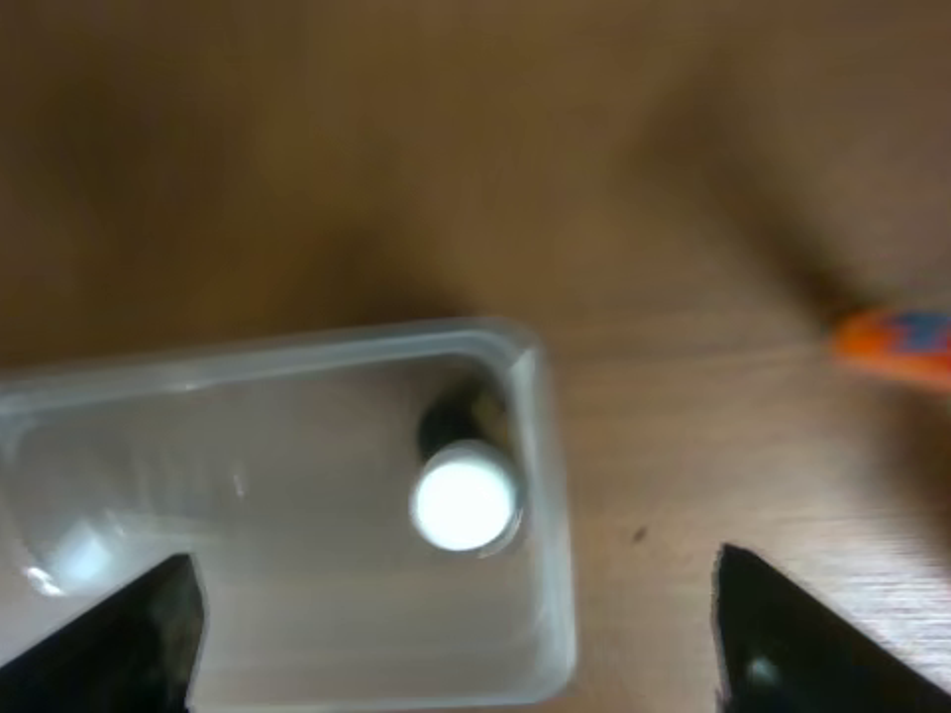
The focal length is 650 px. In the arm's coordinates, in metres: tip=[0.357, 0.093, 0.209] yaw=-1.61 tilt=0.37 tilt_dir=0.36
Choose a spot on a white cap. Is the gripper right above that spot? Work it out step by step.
White cap: at (464, 504)
Going straight down, the gripper lands at: (504, 387)
Error right in the image ~ -0.006 m
Error up in the image ~ -0.021 m
Image right, in the arm's axes = (cos(yaw), sin(yaw)) = (cos(-1.61), sin(-1.61)) = (-0.039, -0.999)
Image up, in the arm's axes = (-sin(yaw), cos(yaw)) = (0.999, -0.039)
Move = error right * image right + error up * image up = -0.006 * (-0.039, -0.999) + (-0.021) * (0.999, -0.039) = (-0.021, 0.007) m
Target = tip + move = (0.357, 0.093) + (-0.021, 0.007) = (0.336, 0.100) m
Distance to move = sqrt((-0.021)**2 + 0.007**2) = 0.022 m
Lined up (within 0.02 m)? 0.022 >= 0.02, so no
